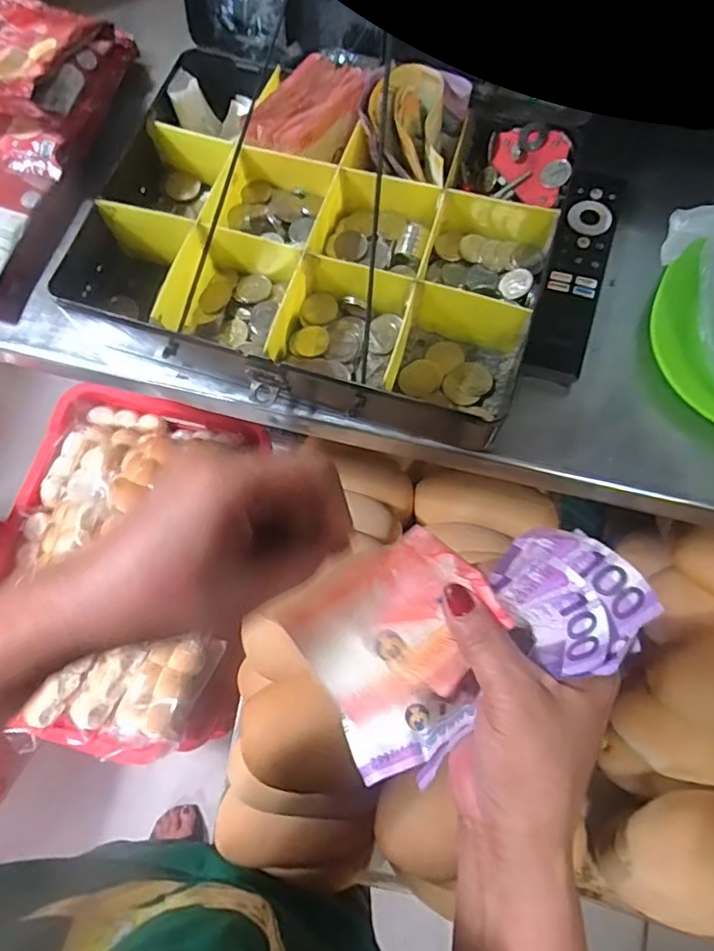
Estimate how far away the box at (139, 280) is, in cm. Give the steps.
Endpoints: (82, 224), (522, 376)
Real span ≈ 32.2 cm
Span in pixels = sqrt((522 - 82)^2 + (376 - 224)^2) = 466 px
Focal length ≈ 570 px
Depth = focal length * real span / span in pixels = 570 * 32.2 / 466 = 39.4 cm
